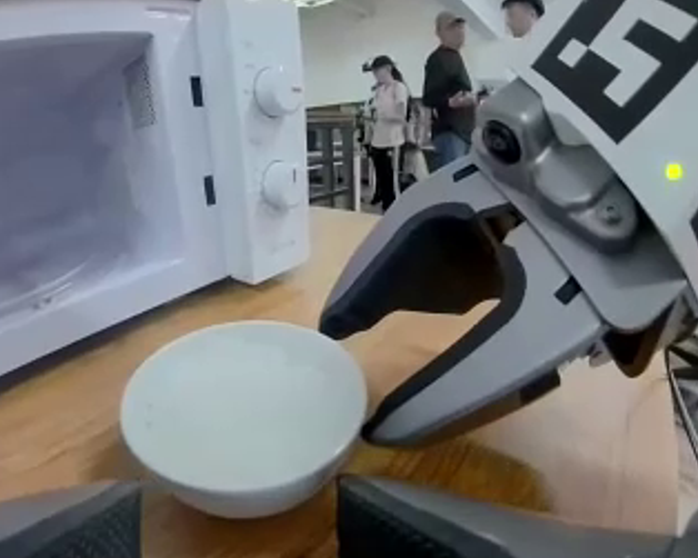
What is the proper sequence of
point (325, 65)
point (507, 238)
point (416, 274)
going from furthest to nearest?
point (325, 65), point (416, 274), point (507, 238)

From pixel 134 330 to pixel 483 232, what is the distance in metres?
0.254

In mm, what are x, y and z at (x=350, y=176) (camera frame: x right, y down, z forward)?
(21, -621, 2075)

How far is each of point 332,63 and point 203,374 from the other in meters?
5.772

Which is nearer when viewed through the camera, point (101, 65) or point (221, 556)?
point (221, 556)

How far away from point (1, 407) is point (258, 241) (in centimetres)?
23.9

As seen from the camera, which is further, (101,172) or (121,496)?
(101,172)

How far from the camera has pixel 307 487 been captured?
9.1 cm

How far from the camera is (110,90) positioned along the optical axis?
0.786ft

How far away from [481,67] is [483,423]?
16.413 ft

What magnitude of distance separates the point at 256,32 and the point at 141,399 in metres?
0.272

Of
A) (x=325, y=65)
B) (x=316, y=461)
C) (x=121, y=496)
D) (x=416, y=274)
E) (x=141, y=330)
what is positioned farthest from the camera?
(x=325, y=65)

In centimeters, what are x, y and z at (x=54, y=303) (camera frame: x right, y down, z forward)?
(-20.1, 1.2, 17.3)

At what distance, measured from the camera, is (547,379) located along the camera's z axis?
109 millimetres

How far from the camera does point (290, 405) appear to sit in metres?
0.113

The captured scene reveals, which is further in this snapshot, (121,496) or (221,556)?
(221,556)

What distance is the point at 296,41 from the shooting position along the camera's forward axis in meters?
0.262

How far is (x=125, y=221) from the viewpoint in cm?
29.4

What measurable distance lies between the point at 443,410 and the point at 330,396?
4.0 centimetres

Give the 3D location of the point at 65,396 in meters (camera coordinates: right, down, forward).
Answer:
(-0.178, 0.075, 0.154)

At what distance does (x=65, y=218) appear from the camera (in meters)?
0.339

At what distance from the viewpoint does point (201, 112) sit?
23.7 centimetres

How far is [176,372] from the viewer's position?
0.108 meters
